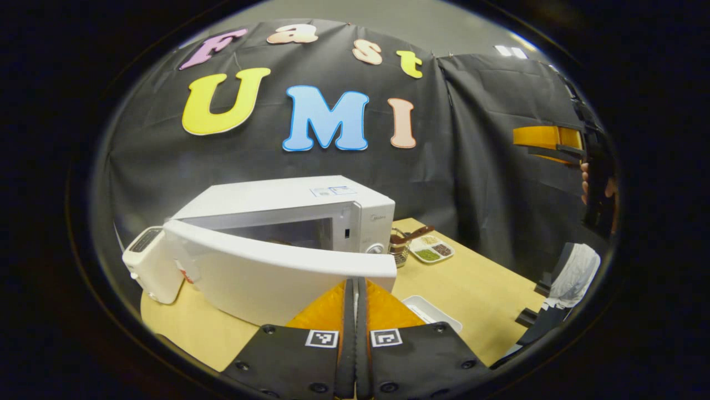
Looking through the camera, point <427, 163> is about 93.3 cm away.
Along the camera's viewing axis, point <313, 310> is 8.9 cm out.
Measured from the camera, point <448, 234> is 96.8 cm away.
Comparing how far point <359, 209> and point <331, 287> are from the camera, the farther is point <359, 209>.
Between point <303, 188> and point <383, 268>, the one that lies farther from the camera is point <303, 188>.
The real-world distance between point <359, 209> and point <448, 234> is approximately 88.7 cm.
